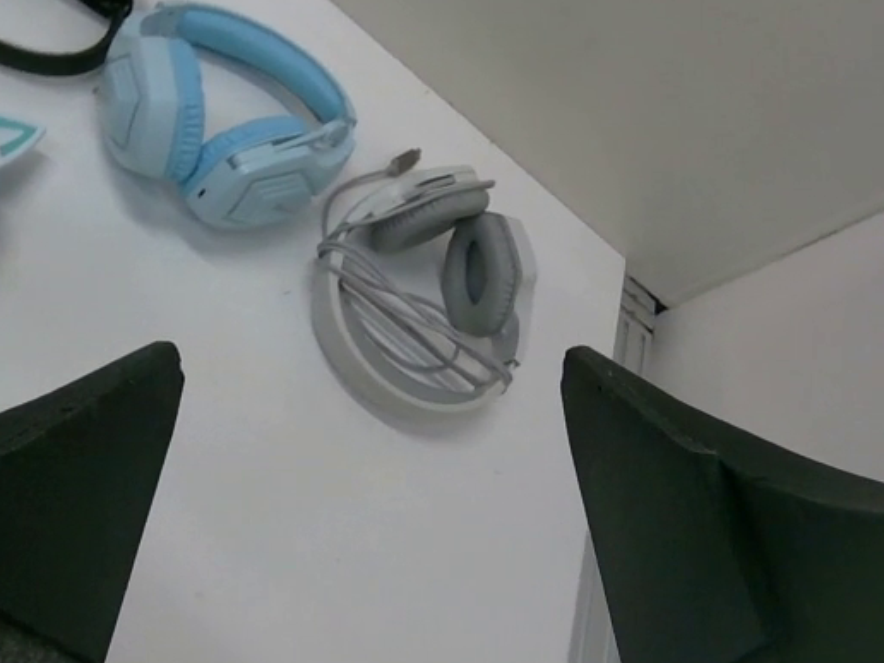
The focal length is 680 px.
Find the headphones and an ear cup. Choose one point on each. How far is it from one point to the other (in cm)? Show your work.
Headphones: at (250, 175), depth ≈ 46.6 cm
Ear cup: at (478, 281), depth ≈ 60.3 cm
Offset across the image ≈ 19.0 cm
Depth offset = 60.3 − 46.6 = 13.7 cm
Straight-line distance = √(offset across the image² + depth offset²) = √(19.0² + 13.7²) = 23.4 cm
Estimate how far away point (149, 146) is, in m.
0.444
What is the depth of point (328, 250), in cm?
53.2
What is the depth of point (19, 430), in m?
0.092
